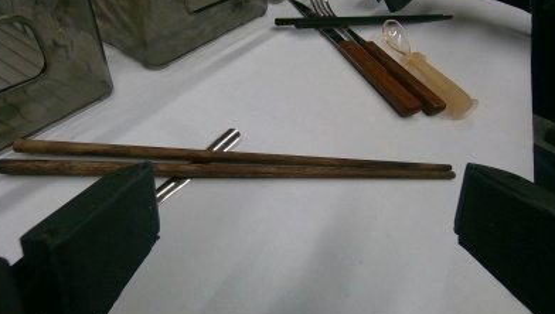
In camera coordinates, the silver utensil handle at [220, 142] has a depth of 18.6 centimetres.
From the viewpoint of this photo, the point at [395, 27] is 33.0 centimetres away.
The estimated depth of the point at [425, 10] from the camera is 39.1 centimetres.
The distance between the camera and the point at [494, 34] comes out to 38.1 centimetres.
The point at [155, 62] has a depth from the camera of 21.8 centimetres.
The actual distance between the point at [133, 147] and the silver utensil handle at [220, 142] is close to 4.8 centimetres.
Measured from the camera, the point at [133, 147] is 16.7 centimetres away.
